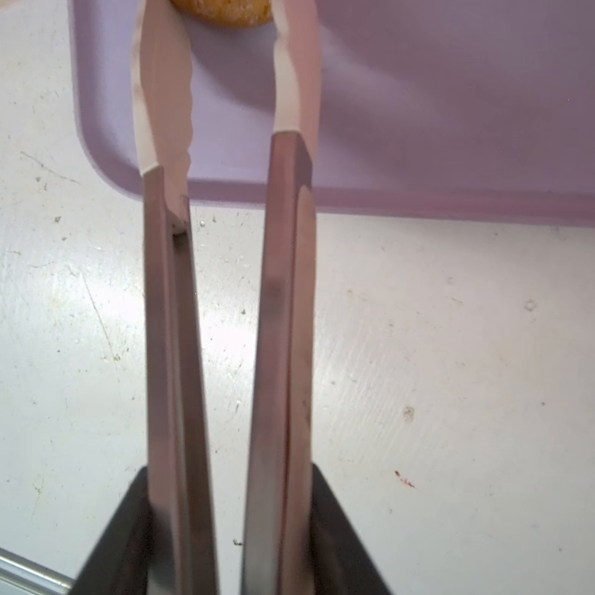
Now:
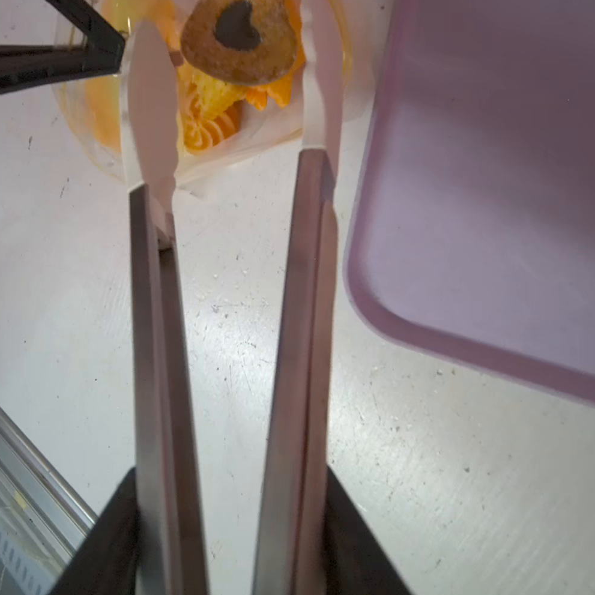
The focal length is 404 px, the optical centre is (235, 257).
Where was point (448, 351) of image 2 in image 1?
[207, 197]
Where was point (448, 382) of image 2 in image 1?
[214, 230]
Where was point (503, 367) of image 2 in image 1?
[256, 199]
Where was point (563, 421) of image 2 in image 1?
[313, 236]
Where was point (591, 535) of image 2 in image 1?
[349, 332]
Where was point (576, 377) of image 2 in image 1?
[316, 190]
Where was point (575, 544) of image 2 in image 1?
[339, 344]
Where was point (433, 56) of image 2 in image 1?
out of view
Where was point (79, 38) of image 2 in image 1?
out of view
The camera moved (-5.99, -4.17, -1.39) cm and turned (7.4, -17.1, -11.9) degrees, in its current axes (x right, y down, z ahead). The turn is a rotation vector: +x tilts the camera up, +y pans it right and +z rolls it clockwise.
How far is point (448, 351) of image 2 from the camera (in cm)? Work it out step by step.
In image 1: (207, 197)
Lens distortion: small
Without the rotation = (207, 197) rotated by (-7.4, 17.1, 11.9) degrees = (336, 257)
Disparity in x = 336 − 448 = -112 px
Pixels from centre = 336 − 235 = 101 px
Depth = (focal length × move right − pixels from centre × move ahead) ÷ disparity = (404 × (-5.99) − 101 × (-1.39)) ÷ (-112) = (-2419.96 − (-140.39)) ÷ (-112) = -2279.57 ÷ (-112) = 20.4 cm
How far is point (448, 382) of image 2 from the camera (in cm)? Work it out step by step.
In image 1: (214, 230)
Lens distortion: small, but non-square pixels can throw off triangulation
Depth by eye ≈ 20.2 cm
